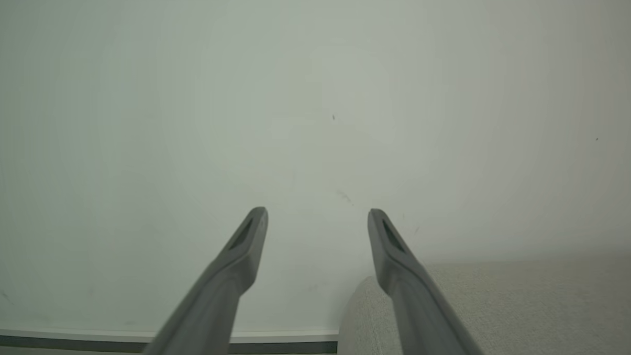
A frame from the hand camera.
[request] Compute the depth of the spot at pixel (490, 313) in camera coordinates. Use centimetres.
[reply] Its depth is about 29.8 centimetres.
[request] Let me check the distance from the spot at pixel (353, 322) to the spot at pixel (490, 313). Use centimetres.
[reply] The distance is about 18.9 centimetres.
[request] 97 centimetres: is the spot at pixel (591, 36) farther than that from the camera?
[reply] no
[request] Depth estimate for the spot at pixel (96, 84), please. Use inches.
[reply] Depth: 19.7 inches.
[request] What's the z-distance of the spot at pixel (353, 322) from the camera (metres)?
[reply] I'd estimate 0.382 metres.
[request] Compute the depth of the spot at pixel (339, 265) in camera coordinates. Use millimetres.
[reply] Roughly 586 millimetres from the viewpoint.
